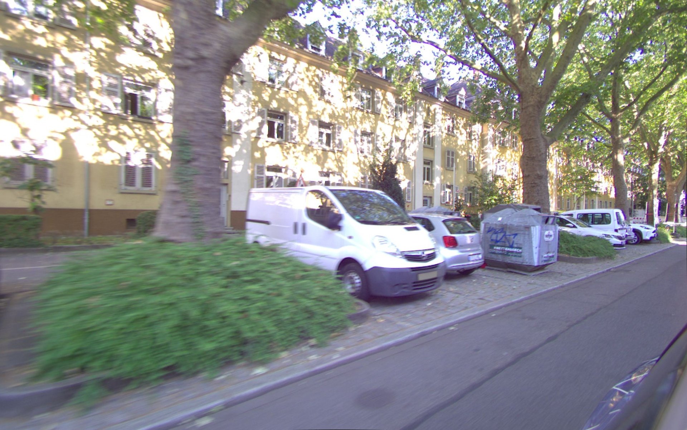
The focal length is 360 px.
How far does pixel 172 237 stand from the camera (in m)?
4.86

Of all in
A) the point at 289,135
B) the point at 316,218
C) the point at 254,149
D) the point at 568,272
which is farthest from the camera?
the point at 289,135

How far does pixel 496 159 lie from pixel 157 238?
34607mm

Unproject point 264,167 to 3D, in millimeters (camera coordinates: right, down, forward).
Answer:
(-4570, -2573, 21941)

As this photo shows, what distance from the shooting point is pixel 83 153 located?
1387 centimetres

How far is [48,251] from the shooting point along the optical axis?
33.7 ft

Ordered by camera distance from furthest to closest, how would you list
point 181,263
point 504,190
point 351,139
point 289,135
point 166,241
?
1. point 504,190
2. point 351,139
3. point 289,135
4. point 166,241
5. point 181,263

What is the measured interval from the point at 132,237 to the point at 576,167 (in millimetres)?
48575

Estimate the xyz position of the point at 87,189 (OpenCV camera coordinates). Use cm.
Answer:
(-982, -82, 1384)

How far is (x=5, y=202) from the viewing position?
491 inches

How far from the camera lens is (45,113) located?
13141 mm

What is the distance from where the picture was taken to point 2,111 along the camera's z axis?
40.7 feet

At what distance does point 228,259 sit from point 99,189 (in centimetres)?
1259

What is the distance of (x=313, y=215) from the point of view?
6745 mm

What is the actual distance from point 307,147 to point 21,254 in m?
13.8

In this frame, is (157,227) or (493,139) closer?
(157,227)

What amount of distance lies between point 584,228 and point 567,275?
24.5ft

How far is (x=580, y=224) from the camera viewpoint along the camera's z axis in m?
14.8

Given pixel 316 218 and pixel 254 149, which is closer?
pixel 316 218

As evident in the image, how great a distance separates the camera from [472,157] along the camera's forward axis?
32.4 m

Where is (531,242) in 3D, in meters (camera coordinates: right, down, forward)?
(4.76, 0.74, 8.79)

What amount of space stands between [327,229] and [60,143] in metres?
12.9

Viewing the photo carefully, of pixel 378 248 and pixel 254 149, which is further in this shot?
pixel 254 149
